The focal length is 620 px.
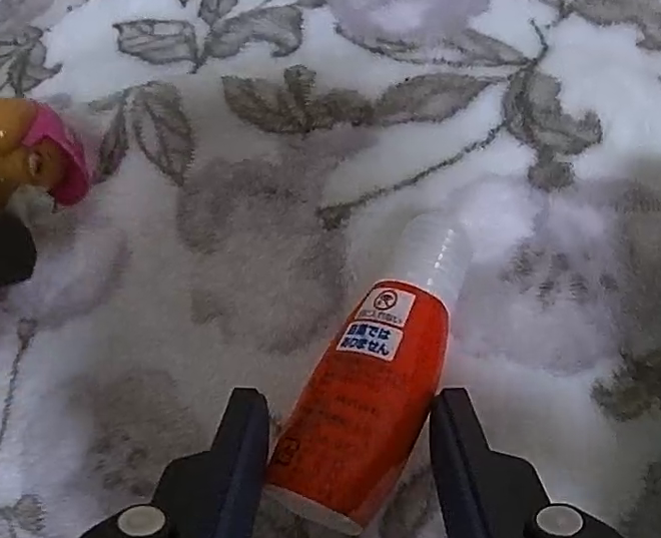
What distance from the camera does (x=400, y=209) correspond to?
164 mm

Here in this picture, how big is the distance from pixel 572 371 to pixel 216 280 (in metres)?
0.10

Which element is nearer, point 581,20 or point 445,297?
point 445,297

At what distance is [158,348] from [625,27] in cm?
17.5

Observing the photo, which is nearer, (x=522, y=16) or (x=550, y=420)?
(x=550, y=420)

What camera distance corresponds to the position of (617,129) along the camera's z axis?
6.28 inches

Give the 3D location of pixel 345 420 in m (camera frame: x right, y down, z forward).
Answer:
(0.003, 0.029, 0.114)

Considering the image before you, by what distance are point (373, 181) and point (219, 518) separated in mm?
111

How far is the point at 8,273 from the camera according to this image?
142 millimetres

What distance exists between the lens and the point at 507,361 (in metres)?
0.14

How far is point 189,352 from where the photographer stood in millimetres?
161

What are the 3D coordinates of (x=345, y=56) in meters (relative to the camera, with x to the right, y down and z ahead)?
(0.005, -0.069, 0.194)

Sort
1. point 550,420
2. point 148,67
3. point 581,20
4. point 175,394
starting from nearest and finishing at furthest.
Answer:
point 550,420 → point 175,394 → point 581,20 → point 148,67

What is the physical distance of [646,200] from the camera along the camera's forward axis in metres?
0.15

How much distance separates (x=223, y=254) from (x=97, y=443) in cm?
6.3

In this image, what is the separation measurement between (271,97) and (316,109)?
17 mm

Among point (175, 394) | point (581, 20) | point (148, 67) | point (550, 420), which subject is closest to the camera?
point (550, 420)

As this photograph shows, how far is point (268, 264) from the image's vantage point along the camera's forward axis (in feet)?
0.55

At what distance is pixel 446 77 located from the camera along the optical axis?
0.18 m

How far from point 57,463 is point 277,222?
0.304ft

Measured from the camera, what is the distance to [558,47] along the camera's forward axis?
176 millimetres

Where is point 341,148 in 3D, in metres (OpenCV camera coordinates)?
(0.003, -0.035, 0.178)

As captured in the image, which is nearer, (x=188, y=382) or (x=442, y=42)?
(x=188, y=382)
